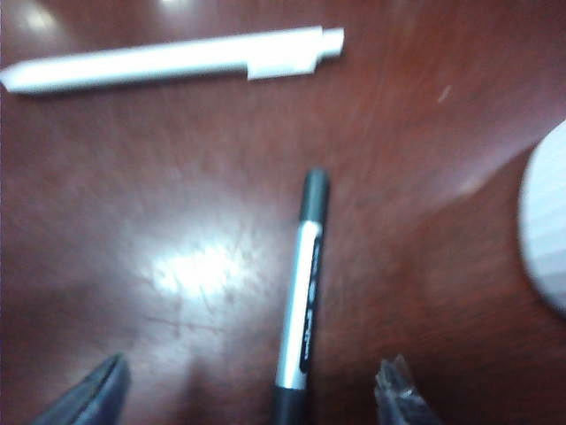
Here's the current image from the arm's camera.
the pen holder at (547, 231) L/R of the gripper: right
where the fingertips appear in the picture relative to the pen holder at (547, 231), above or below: below
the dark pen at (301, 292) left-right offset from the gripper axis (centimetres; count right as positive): 1.3
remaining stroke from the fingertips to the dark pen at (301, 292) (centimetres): 4.6
